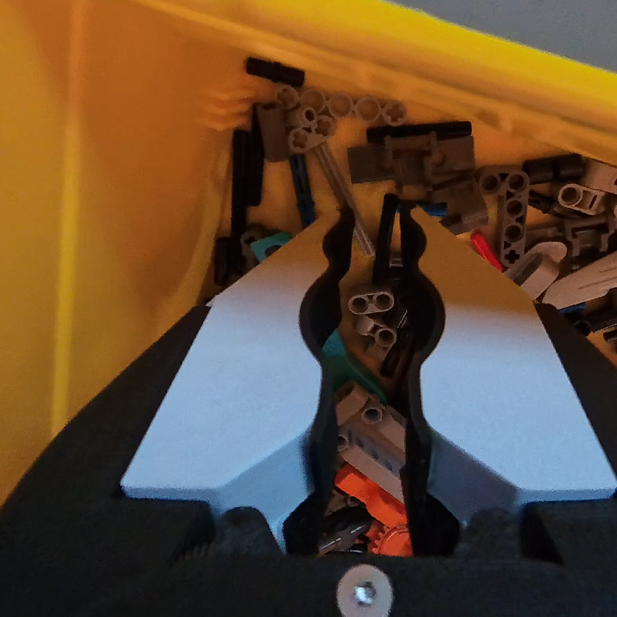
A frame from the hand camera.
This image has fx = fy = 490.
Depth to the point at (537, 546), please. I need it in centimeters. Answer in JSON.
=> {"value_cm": 6.1}
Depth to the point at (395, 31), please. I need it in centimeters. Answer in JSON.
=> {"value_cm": 4.4}
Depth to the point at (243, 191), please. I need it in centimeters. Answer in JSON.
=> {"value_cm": 15.3}
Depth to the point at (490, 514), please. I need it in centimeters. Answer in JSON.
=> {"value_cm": 6.0}
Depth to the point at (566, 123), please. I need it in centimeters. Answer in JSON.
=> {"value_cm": 5.6}
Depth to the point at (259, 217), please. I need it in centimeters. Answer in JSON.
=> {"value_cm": 16.2}
